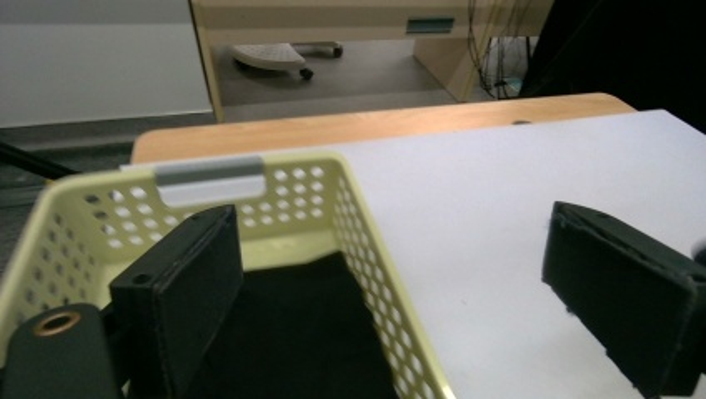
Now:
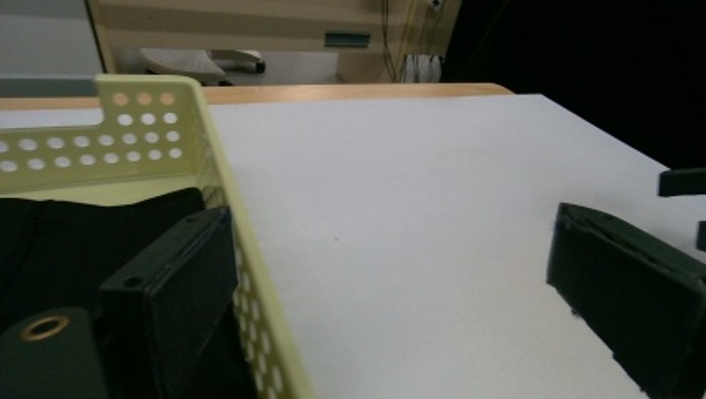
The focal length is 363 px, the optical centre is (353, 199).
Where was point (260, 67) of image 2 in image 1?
[337, 52]
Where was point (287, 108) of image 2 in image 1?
[399, 145]
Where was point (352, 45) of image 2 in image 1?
[434, 31]
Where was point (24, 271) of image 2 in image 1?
[229, 342]
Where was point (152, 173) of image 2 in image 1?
[296, 230]
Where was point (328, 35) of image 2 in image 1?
[411, 22]
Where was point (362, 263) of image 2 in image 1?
[492, 332]
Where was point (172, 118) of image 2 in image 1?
[318, 187]
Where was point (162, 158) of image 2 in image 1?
[306, 218]
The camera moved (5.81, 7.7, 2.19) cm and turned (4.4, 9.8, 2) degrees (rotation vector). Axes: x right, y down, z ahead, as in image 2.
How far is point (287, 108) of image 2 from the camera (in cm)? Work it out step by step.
In image 1: (399, 145)
Lens distortion: small
Corrected for the turn = (399, 145) rotated by (-4.4, -9.8, -2) degrees = (335, 173)
Disparity in y = 173 − 108 = 65 px
Pixels from centre = 173 − 199 = -26 px
Depth = (focal length × move down − pixels from centre × move ahead) / disparity = (363 × 7.7 − (-26) × 2.19) / 65 = (2795.1 − (-56.94)) / 65 = 2852.04 / 65 = 43.9 cm
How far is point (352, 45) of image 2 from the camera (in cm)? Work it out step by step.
In image 1: (434, 31)
Lens distortion: small
Corrected for the turn = (434, 31) rotated by (-4.4, -9.8, -2) degrees = (364, 65)
Disparity in y = 65 − 45 = 20 px
Pixels from centre = 65 − 199 = -134 px
Depth = (focal length × move down − pixels from centre × move ahead) / disparity = (363 × 7.7 − (-134) × 2.19) / 20 = (2795.1 − (-293.46)) / 20 = 3088.56 / 20 = 154.4 cm
